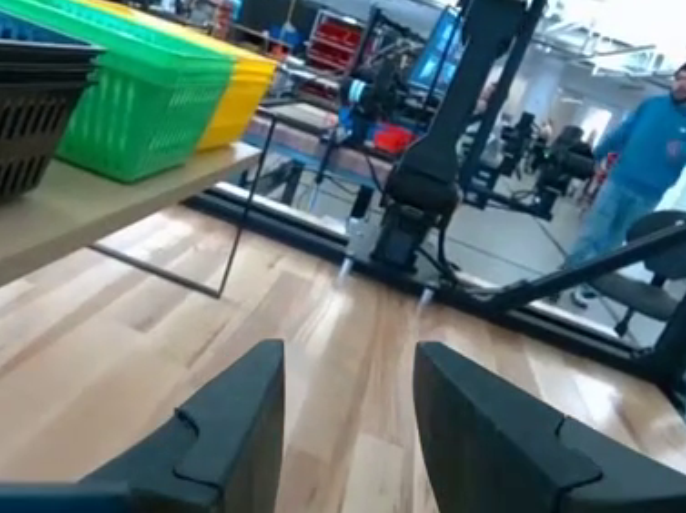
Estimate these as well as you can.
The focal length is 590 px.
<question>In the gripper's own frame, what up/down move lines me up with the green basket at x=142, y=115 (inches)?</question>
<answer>1.1 inches up</answer>
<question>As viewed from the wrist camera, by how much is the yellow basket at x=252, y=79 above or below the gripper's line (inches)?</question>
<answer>1.5 inches up</answer>
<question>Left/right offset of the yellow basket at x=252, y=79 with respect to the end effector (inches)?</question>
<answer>2.0 inches to the left</answer>
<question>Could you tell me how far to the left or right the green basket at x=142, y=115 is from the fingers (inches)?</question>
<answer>3.5 inches to the left</answer>
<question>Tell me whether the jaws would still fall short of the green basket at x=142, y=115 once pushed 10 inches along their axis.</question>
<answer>No</answer>
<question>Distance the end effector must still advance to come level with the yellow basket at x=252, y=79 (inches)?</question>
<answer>13.9 inches</answer>
